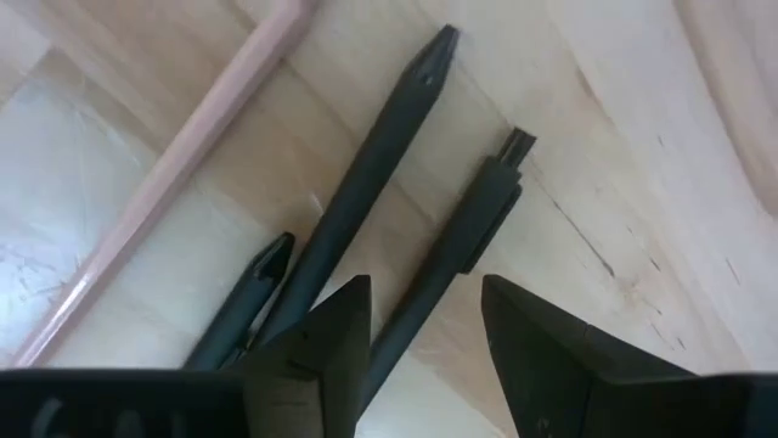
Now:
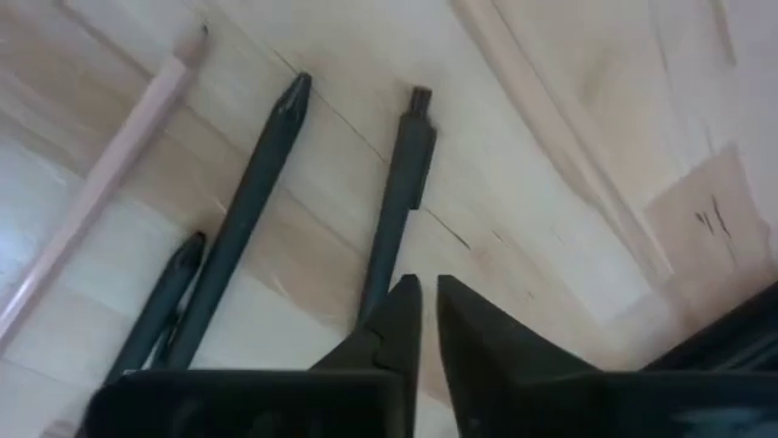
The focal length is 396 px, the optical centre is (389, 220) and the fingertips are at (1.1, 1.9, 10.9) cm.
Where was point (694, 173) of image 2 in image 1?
out of view
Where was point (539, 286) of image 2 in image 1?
[695, 334]
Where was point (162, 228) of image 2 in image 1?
[243, 225]
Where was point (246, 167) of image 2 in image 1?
[356, 154]
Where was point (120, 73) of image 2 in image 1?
[215, 17]
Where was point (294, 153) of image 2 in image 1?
[422, 136]
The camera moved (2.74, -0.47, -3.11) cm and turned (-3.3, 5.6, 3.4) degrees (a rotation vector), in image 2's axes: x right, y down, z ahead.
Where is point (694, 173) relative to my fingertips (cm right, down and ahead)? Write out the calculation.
Same point in image 1: out of view, so can't triangulate
Depth ≈ 16.6 cm
Right of the camera ≈ 13.0 cm
Down from the camera ≈ -2.0 cm
From the fingertips = (right, down, depth) − fingertips = (13.0, -2.0, 16.6) − (1.1, 1.9, 10.9) = (11.9, -3.9, 5.7) cm
Between the fingers? no
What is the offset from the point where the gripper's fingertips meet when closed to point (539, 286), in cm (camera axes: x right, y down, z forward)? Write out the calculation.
Same point in image 1: (695, 334)
Lens distortion: small
Without the rotation = (695, 334) rotated by (3.3, -5.6, -3.4) degrees = (639, 287)
Disparity in x = 639 − 539 = 100 px
Pixels from centre = 639 − 389 = 250 px
Depth = (focal length × move right − pixels from centre × move ahead) / disparity = (396 × 2.74 − 250 × (-3.11)) / 100 = (1085.04 − (-777.5)) / 100 = 1862.54 / 100 = 18.6 cm
Right of the camera = (x − centre x) × depth / focal length = (539 − 389) × 18.6 / 396 = 7.0 cm
Down from the camera = (y − centre y) × depth / focal length = (286 − 220) × 18.6 / 396 = 3.1 cm
From the fingertips = (right, down, depth) − fingertips = (7.0, 3.1, 18.6) − (1.1, 1.9, 10.9) = (5.9, 1.2, 7.7) cm
Between the fingers? no
